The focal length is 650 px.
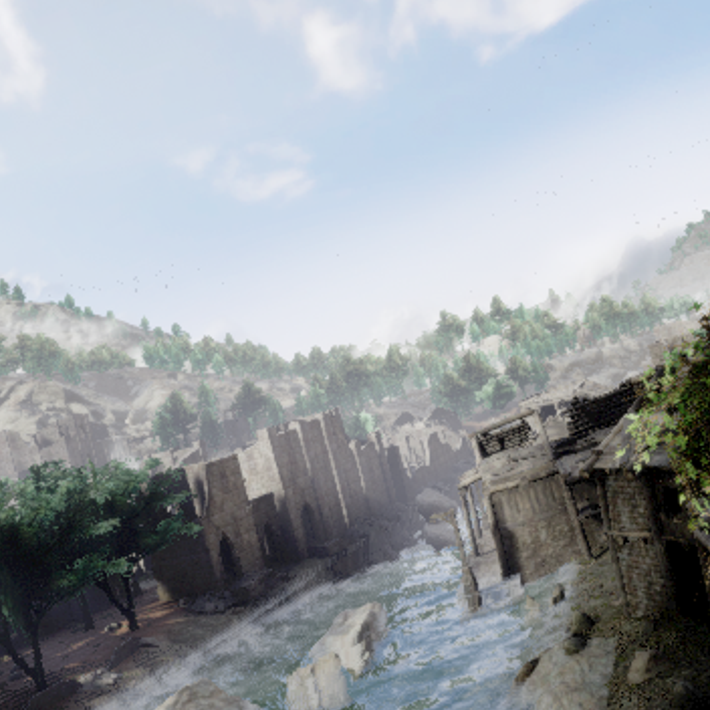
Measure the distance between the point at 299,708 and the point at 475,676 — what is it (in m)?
9.29

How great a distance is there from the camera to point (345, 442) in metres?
73.4

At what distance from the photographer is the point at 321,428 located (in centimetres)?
7007

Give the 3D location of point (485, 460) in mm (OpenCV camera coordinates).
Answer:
(8985, 7484, 42538)

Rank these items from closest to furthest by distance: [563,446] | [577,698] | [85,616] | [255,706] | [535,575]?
[577,698] < [255,706] < [535,575] < [563,446] < [85,616]

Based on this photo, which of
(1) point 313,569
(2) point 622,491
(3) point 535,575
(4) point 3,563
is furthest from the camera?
(1) point 313,569

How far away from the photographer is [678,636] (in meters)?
20.9

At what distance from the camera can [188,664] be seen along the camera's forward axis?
134 feet

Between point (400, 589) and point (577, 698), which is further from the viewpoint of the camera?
point (400, 589)

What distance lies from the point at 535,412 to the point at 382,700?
854 inches

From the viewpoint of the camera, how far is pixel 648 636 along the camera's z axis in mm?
22042

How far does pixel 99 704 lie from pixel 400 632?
54.2ft

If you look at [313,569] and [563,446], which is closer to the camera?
[563,446]

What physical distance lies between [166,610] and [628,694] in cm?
3973

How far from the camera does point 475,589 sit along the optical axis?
38.5 m

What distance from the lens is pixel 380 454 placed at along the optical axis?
78.3 meters

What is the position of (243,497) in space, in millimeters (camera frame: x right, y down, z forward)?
(-9091, 12644, 57036)

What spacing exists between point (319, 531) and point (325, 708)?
3464 centimetres

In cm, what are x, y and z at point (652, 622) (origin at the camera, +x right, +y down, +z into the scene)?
(1110, 1011, 2250)

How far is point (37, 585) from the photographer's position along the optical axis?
38.1 metres

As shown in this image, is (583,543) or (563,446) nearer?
(583,543)

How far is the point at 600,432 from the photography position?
42.0m

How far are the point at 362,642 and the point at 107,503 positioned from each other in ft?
70.5
